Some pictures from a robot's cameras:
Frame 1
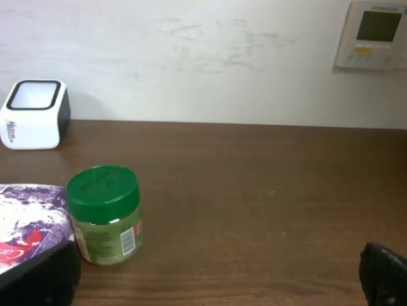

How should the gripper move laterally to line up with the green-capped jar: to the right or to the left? Left
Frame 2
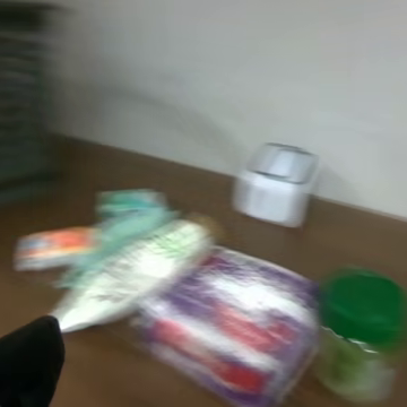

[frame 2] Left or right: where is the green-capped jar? Right
